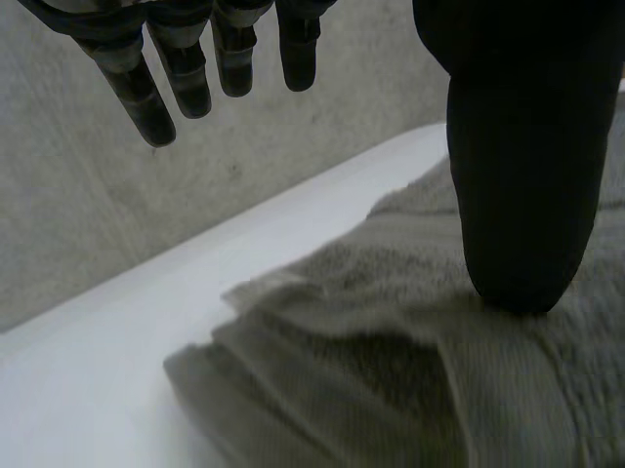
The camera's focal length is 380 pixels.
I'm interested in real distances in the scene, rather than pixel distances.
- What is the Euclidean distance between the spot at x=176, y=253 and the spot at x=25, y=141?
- roughly 24.5 cm
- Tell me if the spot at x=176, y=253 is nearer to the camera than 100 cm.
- yes
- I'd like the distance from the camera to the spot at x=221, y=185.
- The depth is 66.3 cm.
